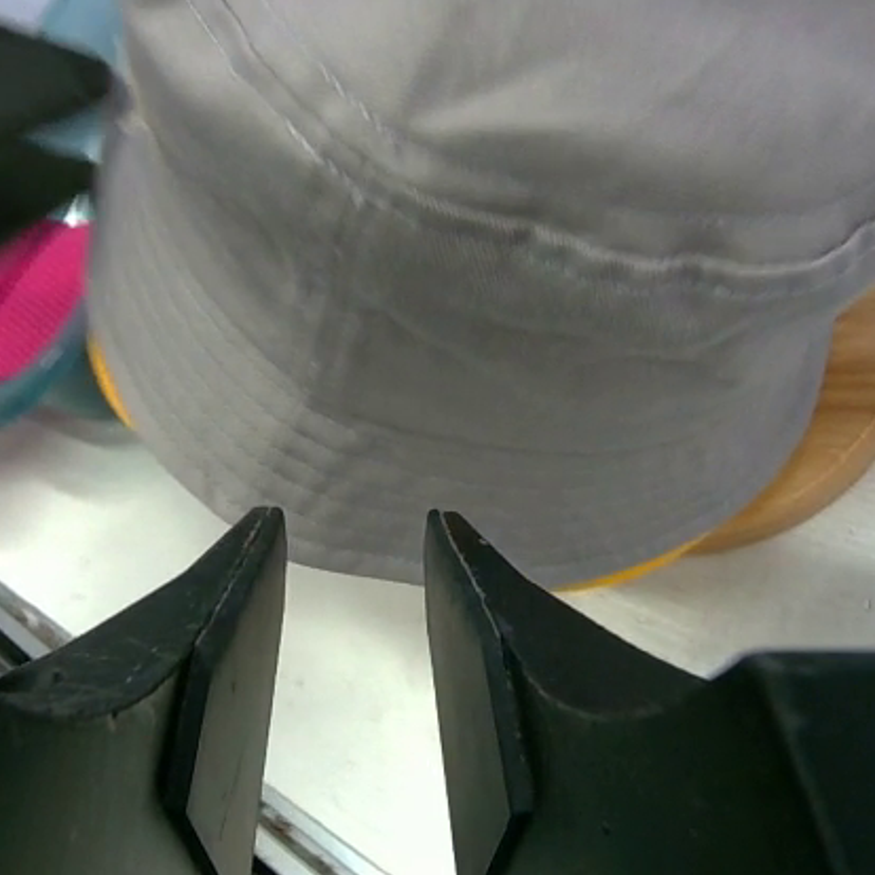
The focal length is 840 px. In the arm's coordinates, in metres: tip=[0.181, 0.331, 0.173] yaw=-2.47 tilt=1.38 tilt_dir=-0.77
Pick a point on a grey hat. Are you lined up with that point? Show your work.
Grey hat: pixel (497, 203)
Where the gripper would land if lowered straight down: (638, 665)
Offset right in the picture ~ 0.046 m, ignoring height (the point only appears left of the landing spot because of the viewpoint)
Offset up in the picture ~ 0.032 m
Picture right, in the arm's axes = (cos(yaw), sin(yaw)) = (cos(-2.47), sin(-2.47)) = (-0.783, -0.622)
Picture up, in the arm's axes = (-sin(yaw), cos(yaw)) = (0.622, -0.783)
Move = offset right * picture right + offset up * picture up = 0.046 * (-0.783, -0.622) + 0.032 * (0.622, -0.783) = (-0.016, -0.054) m
Goal = tip + move = (0.181, 0.331) + (-0.016, -0.054) = (0.165, 0.277) m
Distance to move = sqrt((-0.016)**2 + (-0.054)**2) = 0.056 m
Lined up (within 0.02 m)? 0.056 >= 0.02, so no
